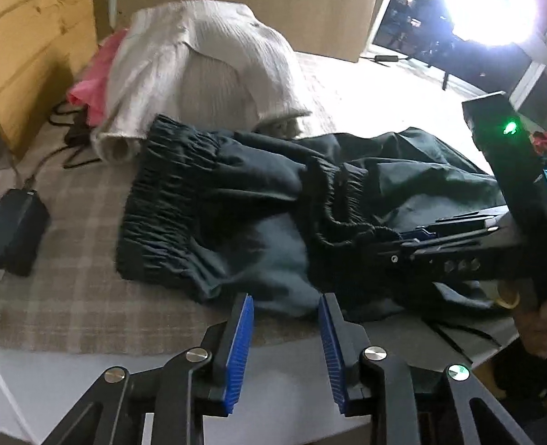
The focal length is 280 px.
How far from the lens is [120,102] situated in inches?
7.60

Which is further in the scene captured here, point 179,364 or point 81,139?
point 81,139

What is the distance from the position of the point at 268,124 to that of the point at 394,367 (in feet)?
0.76

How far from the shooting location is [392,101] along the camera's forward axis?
481 mm

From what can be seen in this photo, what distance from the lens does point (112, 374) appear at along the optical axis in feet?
0.21

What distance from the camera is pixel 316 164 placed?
206 mm

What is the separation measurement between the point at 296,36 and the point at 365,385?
2.090ft

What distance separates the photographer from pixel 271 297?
16.8 cm

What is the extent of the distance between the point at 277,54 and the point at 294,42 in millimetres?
369

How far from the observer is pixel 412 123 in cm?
44.8

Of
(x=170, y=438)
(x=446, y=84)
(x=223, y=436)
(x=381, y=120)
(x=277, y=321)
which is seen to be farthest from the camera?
(x=446, y=84)

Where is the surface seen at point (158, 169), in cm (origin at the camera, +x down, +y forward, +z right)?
(-3.3, 16.2, -7.2)

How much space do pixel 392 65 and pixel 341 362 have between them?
2.660ft

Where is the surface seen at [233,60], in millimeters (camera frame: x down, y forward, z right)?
(-154, 233, -40)

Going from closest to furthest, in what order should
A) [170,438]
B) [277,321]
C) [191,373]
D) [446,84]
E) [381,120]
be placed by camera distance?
[170,438]
[191,373]
[277,321]
[381,120]
[446,84]

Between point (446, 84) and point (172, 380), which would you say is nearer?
point (172, 380)

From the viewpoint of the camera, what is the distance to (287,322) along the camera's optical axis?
189 mm

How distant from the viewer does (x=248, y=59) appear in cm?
23.2

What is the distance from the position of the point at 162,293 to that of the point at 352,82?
0.50m

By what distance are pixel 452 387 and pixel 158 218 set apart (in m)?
0.17

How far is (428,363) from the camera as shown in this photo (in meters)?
0.18

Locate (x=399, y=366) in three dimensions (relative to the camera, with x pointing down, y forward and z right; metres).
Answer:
(0.041, 0.066, 0.035)
